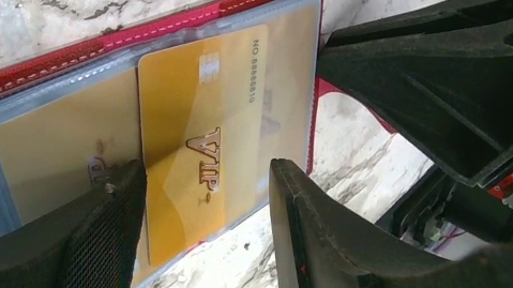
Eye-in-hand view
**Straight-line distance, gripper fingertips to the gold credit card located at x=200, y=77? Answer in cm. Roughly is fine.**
3

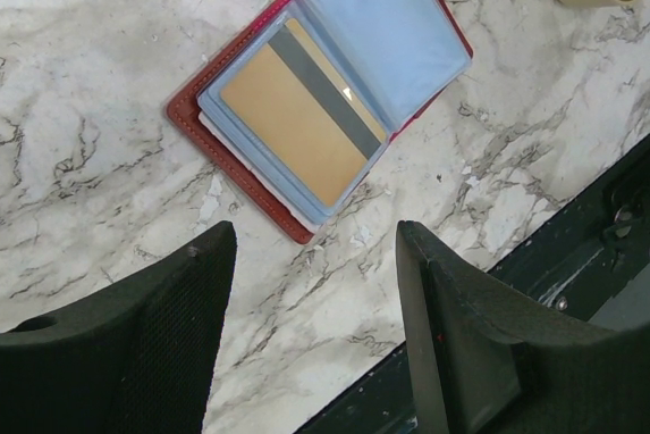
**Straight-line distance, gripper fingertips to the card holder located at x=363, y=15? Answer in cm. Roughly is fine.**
14

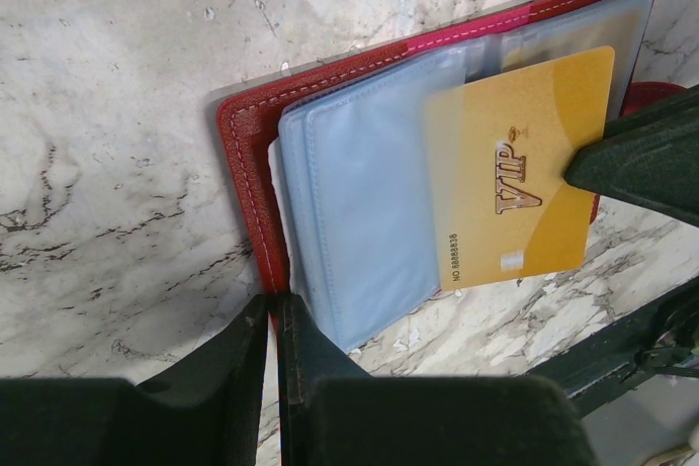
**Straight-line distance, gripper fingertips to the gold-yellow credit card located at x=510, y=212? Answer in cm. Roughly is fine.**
9

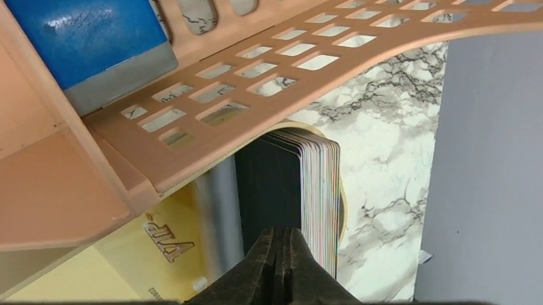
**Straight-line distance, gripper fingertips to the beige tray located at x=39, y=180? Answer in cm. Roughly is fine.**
8

